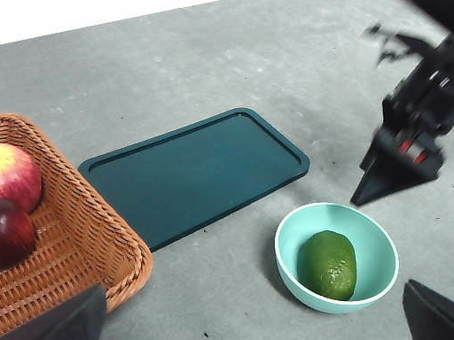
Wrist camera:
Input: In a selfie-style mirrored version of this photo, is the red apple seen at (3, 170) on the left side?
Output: no
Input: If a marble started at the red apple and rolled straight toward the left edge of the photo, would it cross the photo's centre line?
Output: no
